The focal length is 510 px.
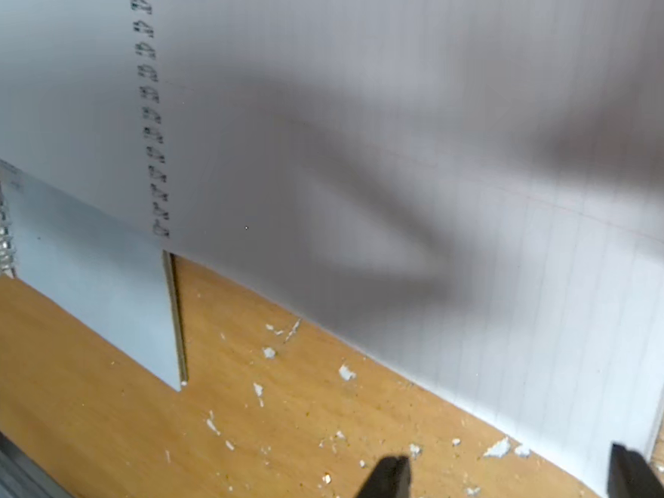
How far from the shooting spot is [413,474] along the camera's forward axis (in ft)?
0.70

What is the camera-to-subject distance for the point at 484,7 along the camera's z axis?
0.13 metres

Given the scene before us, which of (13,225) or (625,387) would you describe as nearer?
(625,387)

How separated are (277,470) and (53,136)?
0.20m

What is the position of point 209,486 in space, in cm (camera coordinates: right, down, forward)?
(-6.2, 12.7, 34.6)

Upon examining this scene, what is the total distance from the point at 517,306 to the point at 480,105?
0.06 m

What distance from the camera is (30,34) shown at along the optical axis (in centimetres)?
30.2

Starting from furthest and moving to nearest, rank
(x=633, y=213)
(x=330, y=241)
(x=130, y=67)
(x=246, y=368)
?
(x=246, y=368)
(x=130, y=67)
(x=330, y=241)
(x=633, y=213)

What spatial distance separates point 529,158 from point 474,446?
105mm

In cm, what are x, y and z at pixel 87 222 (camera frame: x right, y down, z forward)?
(-12.4, -1.6, 33.2)

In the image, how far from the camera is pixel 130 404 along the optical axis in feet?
1.26

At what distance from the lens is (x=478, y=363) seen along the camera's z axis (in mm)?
168

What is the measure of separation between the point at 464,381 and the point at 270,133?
0.360 ft

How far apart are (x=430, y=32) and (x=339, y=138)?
0.05 metres

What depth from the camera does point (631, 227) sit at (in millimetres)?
116

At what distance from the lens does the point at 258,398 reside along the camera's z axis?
27.8cm

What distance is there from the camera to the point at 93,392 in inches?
16.67

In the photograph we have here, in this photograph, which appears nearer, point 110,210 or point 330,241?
point 330,241

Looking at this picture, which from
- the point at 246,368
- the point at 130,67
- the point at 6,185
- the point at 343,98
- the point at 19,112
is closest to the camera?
the point at 343,98

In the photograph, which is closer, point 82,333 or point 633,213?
point 633,213

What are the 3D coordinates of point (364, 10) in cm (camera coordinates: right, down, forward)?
(1.0, -6.8, 15.4)

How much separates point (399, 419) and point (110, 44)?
0.20 m

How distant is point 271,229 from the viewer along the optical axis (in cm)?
21.9
